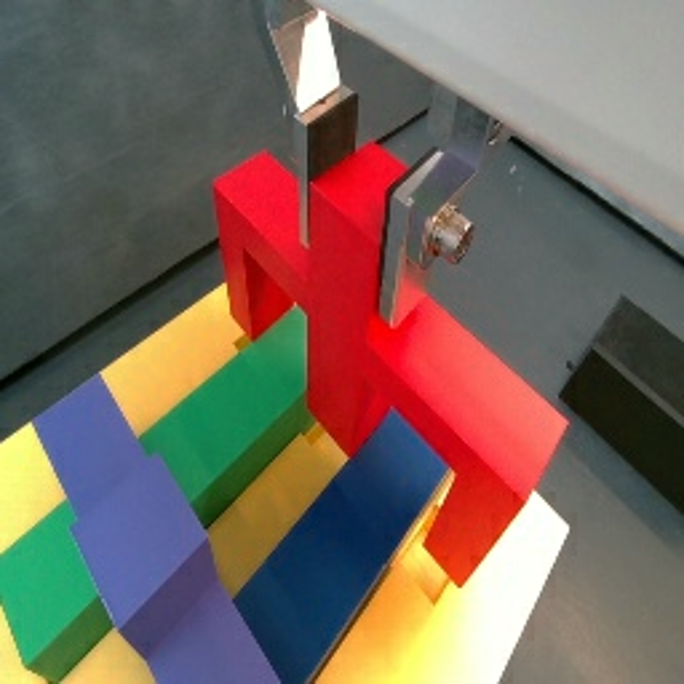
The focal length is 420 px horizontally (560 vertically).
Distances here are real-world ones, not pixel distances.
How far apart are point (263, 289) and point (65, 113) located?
8.44 inches

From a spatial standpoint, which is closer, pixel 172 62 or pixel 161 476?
pixel 161 476

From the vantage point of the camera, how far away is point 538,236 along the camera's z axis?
0.44m

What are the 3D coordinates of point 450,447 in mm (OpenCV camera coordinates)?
(38, 25, 137)

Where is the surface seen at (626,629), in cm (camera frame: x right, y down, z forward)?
(18.0, 13.1, 25.5)

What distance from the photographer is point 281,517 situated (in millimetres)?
212

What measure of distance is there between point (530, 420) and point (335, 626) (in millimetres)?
96

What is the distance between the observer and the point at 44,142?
11.57 inches

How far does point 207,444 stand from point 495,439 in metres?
0.13

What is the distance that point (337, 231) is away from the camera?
0.439ft

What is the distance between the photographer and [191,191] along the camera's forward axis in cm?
35.5

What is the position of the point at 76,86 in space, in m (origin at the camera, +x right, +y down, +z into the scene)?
(-0.189, -0.142, 0.303)

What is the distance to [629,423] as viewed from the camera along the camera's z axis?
0.987 ft

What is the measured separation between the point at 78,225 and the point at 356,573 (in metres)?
0.28

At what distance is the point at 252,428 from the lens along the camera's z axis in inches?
7.94

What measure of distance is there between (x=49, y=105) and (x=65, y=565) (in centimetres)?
25.2

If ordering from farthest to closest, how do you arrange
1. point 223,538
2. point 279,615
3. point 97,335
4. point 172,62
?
1. point 172,62
2. point 97,335
3. point 223,538
4. point 279,615

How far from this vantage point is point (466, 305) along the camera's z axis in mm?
376

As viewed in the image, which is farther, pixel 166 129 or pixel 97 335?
pixel 166 129

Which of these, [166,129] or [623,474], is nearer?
[623,474]

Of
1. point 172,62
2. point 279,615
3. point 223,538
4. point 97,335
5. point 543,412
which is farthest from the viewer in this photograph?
point 172,62

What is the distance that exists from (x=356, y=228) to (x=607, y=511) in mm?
275

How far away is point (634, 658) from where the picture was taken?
0.812ft
